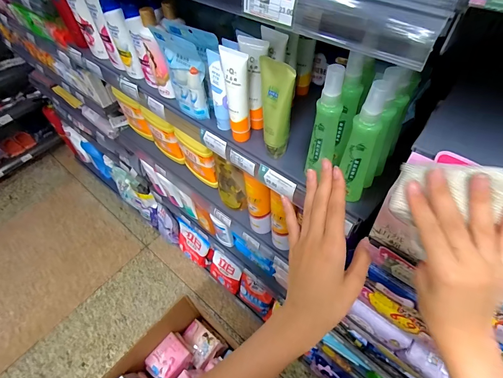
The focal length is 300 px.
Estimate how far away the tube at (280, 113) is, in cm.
43.8
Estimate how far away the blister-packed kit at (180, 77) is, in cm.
53.5
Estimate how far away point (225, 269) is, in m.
1.278
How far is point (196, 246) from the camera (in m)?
1.341
